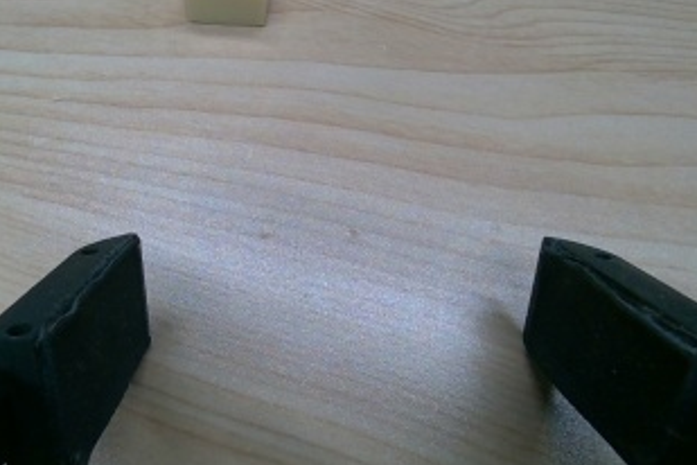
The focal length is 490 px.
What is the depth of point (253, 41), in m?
0.142
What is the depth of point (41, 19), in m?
0.147
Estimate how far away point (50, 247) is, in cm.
11.1
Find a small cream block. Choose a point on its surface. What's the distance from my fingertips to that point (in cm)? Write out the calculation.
Where the fingertips would meet: at (333, 276), depth ~ 11.2 cm
Small cream block: at (226, 1), depth ~ 13.8 cm
Forward = object depth - fingertip depth = 13.8 - 11.2 = 2.6 cm
Right of the fingertips ~ -2.8 cm
Down from the fingertips ~ -7.6 cm
Straight-line distance = sqrt(forward**2 + right**2 + down**2) = sqrt(2.6**2 + (-2.8)**2 + (-7.6)**2) = 8.5 cm
